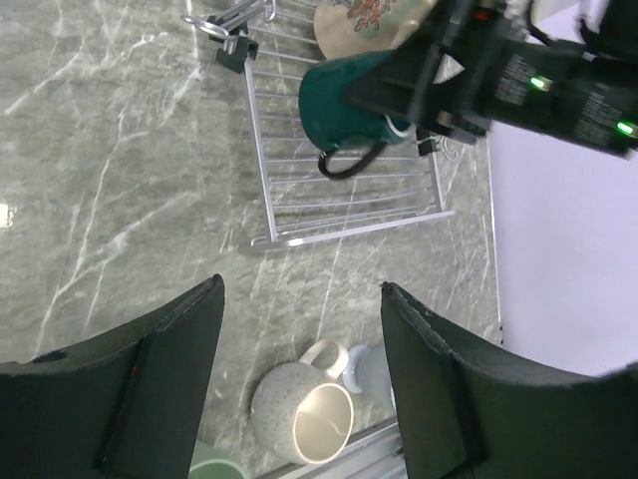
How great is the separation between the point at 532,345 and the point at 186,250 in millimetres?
749

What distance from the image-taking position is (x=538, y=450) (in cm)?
5.0

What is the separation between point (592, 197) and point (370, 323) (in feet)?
1.69

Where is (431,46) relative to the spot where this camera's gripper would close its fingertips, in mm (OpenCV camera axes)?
(86, -155, 123)

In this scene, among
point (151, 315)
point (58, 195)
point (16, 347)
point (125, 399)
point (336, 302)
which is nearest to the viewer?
point (125, 399)

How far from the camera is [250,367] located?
0.43 m

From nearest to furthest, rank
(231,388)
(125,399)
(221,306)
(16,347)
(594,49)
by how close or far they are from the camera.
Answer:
(125,399) < (221,306) < (594,49) < (16,347) < (231,388)

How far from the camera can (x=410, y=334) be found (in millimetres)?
102

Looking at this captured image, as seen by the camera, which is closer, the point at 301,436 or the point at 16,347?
the point at 16,347

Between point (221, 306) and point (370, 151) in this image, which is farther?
point (370, 151)

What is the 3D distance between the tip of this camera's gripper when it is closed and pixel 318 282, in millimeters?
353

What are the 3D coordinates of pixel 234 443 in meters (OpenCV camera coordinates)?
(-0.089, 0.215, 0.414)

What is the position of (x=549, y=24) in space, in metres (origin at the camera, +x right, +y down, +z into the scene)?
(0.470, -0.440, 0.780)

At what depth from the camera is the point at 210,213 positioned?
1.357 feet

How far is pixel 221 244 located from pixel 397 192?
31.0cm

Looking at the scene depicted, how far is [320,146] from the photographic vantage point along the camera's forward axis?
380 millimetres

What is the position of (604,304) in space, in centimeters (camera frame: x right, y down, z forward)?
(53.2, 11.6, 71.4)

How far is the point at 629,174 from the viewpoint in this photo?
2.247 feet

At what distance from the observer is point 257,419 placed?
15.58 inches

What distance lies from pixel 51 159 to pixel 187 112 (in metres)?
0.14

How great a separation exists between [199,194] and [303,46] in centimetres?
25.2

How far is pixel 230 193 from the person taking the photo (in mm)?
430

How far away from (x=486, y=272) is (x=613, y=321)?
231 millimetres

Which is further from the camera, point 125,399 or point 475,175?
point 475,175

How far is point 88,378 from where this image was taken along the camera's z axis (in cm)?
6.2

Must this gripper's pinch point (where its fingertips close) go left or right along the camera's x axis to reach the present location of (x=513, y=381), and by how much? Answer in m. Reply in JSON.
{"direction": "right", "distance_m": 0.034}

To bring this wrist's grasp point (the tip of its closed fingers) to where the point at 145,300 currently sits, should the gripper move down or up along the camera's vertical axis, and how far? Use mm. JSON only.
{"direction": "down", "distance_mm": 38}
